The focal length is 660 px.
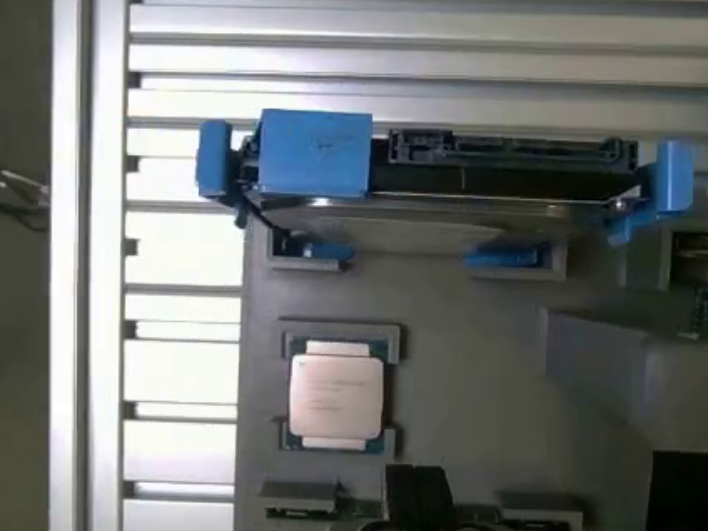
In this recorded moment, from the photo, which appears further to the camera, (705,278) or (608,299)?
(608,299)

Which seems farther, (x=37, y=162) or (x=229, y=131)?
(x=37, y=162)

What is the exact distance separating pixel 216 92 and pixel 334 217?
0.161 meters

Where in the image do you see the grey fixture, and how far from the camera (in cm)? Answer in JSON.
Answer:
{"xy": [493, 379], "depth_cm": 30.6}

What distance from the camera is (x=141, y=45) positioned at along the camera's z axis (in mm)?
320

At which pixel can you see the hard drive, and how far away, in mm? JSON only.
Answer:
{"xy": [434, 169], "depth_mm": 160}

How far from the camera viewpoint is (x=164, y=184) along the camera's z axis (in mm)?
319

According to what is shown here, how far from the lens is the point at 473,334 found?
0.306 meters

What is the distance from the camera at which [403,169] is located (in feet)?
0.527

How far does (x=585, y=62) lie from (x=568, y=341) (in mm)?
135

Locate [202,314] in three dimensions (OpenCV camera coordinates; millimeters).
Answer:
(-73, 24, 318)

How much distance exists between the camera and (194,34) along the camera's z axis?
320 millimetres

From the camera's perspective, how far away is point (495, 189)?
6.29 inches

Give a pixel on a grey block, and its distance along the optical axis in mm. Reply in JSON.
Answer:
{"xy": [642, 369], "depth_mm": 178}

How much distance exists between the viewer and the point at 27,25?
1.128m

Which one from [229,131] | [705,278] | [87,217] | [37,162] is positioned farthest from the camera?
[37,162]

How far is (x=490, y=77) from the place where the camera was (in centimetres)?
31.4

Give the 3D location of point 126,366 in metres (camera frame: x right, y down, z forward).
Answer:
(-0.111, 0.049, 0.318)

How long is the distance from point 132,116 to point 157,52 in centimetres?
3.3

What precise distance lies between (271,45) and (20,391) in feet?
3.413
